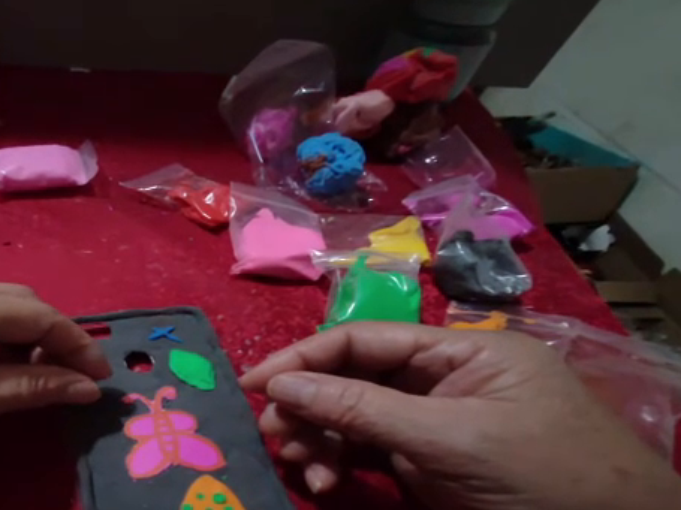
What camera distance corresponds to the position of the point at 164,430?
162 mm

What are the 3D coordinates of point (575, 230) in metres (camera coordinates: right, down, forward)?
(0.610, -0.054, 1.750)

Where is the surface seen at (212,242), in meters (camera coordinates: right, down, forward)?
(-0.071, -0.013, 0.287)

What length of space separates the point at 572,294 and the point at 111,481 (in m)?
0.288

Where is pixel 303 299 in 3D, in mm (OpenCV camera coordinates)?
(-17, 30, 268)

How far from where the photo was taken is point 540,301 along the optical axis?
1.051 feet

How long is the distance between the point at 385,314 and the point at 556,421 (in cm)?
11.3

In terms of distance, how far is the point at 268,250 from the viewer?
26.8cm

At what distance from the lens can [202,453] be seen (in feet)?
0.521

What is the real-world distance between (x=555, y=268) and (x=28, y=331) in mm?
307

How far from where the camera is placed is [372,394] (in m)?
0.141

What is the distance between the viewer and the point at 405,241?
1.074 ft

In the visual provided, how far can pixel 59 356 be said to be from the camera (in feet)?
0.464

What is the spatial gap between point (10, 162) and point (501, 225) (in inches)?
11.87

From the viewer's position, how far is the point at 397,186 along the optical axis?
0.388 m

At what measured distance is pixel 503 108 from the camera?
1939 millimetres
